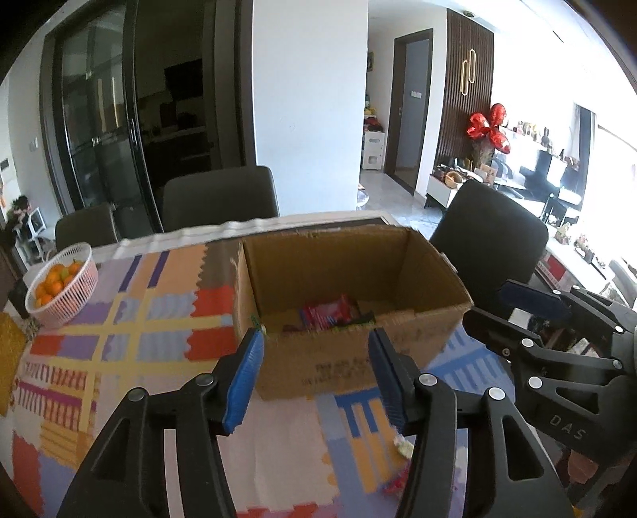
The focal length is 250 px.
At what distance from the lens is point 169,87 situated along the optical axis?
2.133 meters

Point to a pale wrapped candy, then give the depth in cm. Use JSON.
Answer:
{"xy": [402, 444], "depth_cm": 22.3}

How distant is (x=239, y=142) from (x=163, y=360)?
1.284 metres

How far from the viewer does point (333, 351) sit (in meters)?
0.209

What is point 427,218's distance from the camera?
226.6 cm

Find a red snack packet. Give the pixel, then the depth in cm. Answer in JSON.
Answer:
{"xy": [327, 313], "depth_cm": 34.8}

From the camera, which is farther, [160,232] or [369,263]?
[160,232]

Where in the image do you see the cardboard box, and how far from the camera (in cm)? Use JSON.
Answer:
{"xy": [350, 315], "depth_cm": 35.0}

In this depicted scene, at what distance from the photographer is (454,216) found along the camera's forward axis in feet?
2.364

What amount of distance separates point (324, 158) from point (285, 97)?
42.1cm

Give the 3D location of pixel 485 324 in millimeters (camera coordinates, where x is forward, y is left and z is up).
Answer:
(107, -92, -29)

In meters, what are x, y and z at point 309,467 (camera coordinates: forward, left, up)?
(0.213, 0.007, -0.223)

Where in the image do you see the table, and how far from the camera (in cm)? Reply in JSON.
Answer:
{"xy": [120, 319], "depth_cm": 35.6}

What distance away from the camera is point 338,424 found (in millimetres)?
256

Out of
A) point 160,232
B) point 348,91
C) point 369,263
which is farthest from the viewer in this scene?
point 160,232

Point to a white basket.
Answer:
(80,287)

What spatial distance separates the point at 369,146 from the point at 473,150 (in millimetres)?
1555

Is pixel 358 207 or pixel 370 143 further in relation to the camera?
pixel 370 143

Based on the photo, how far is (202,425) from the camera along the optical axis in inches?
2.29

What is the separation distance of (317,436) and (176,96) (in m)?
3.746

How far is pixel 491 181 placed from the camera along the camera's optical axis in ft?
6.573

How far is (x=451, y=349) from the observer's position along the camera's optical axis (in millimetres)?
334
